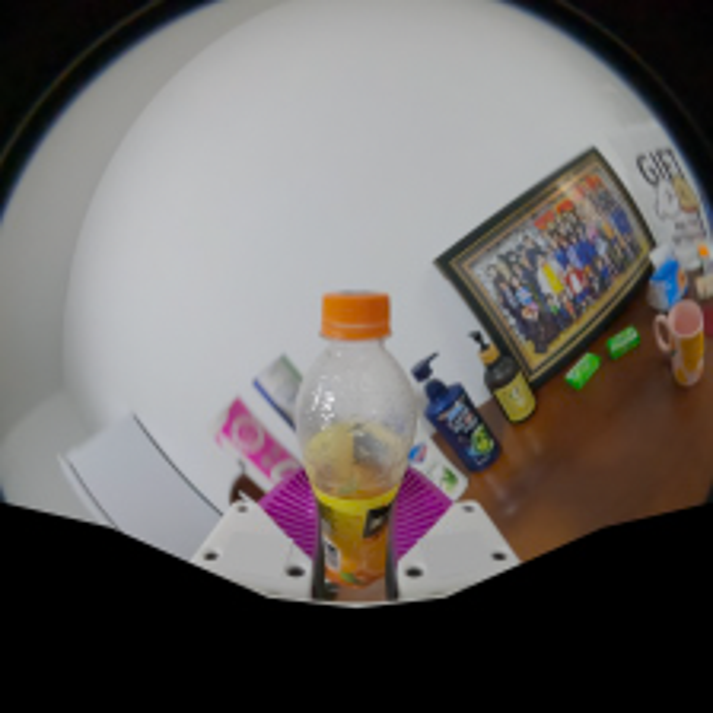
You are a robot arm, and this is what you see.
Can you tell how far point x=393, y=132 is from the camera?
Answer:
49.1 centimetres.
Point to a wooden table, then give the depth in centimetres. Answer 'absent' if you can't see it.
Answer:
x=542, y=447, 38.5 centimetres
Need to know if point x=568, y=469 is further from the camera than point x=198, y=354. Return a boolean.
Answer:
False
